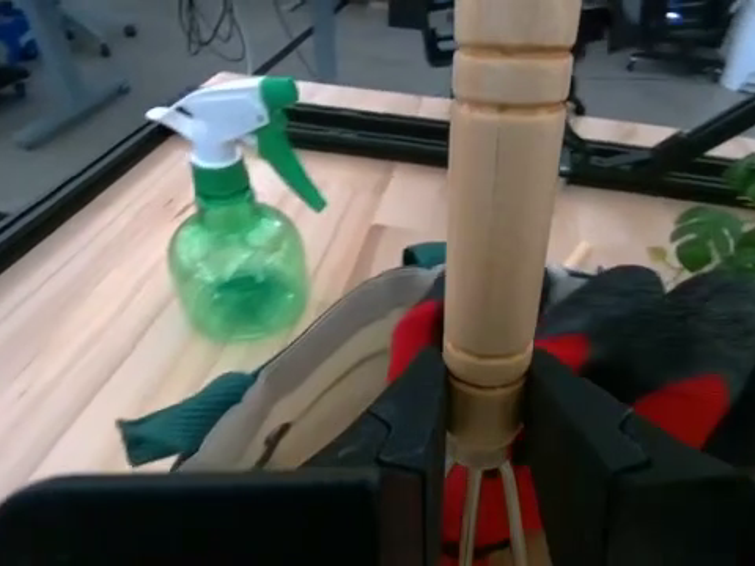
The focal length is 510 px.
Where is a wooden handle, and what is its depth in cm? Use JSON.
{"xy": [516, 33], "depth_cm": 7.1}
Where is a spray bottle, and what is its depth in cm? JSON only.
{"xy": [236, 249], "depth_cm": 31.3}
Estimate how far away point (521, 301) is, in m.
0.090
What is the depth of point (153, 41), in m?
3.237
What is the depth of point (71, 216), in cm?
42.5
